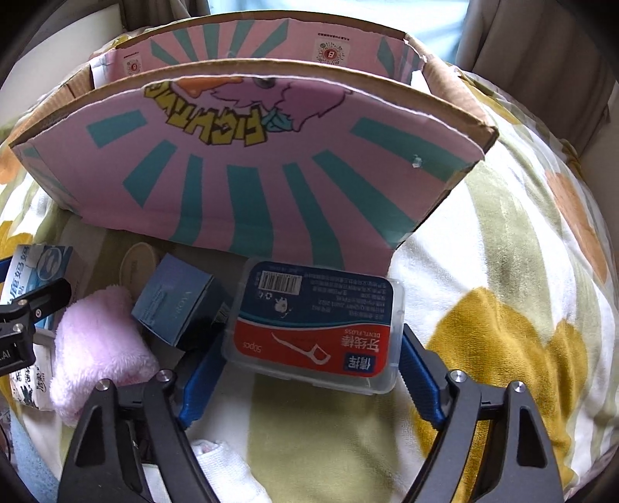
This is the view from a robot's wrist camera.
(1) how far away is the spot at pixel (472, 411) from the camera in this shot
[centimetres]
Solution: I'd estimate 5 centimetres.
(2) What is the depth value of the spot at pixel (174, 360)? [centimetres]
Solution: It's 11 centimetres away.
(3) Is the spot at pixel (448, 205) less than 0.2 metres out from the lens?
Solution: yes
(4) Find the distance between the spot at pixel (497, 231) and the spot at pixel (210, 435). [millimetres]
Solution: Looks like 221 millimetres.
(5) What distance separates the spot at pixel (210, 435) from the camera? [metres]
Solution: I'd say 0.09 metres.
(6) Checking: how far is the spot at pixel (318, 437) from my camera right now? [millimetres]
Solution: Somewhere near 92 millimetres.
